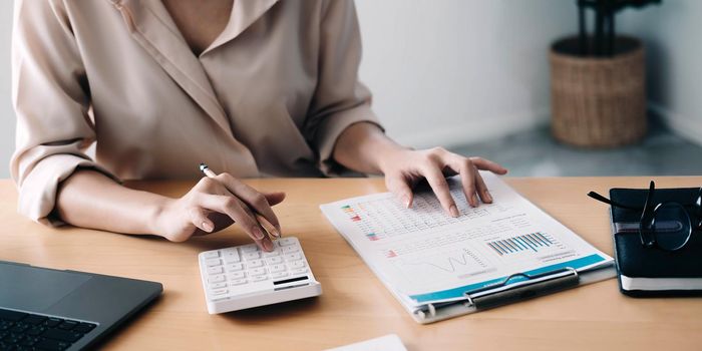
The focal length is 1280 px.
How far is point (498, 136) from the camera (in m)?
3.661
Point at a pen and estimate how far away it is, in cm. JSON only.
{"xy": [257, 215], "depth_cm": 140.2}
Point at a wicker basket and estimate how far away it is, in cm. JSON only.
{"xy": [598, 95], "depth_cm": 339.7}
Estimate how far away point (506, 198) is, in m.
1.474
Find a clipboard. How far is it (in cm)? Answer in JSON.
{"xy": [464, 251], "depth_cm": 133.4}
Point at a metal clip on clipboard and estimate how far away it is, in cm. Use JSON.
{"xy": [508, 291], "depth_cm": 125.0}
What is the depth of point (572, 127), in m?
3.489
